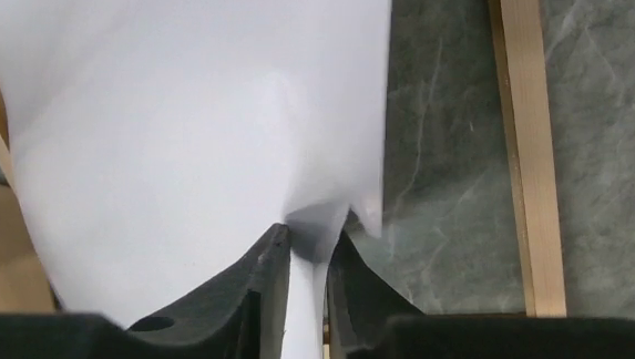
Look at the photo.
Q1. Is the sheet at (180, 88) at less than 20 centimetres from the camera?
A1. No

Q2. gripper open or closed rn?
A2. It looks mostly closed, with the fingertips close together pinching the white material.

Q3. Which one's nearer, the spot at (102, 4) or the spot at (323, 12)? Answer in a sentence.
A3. The spot at (102, 4) and the spot at (323, 12) differ in depth, and the closer of them is the spot at (323, 12).

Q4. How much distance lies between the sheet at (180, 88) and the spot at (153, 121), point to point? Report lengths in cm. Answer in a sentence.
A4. The 3D distance between the sheet at (180, 88) and the spot at (153, 121) comes to 2.9 centimetres.

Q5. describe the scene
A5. A large white sheet-like piece of material covers much of the left and centre, with the black gripper fingers at its lower edge. Behind it is a dark grey, marbled surface with a light wooden strip running down the right side. There's also some brown material at the left edge.

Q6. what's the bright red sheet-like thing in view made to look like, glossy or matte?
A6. It's white rather than red, and it looks smooth with a slight sheen.

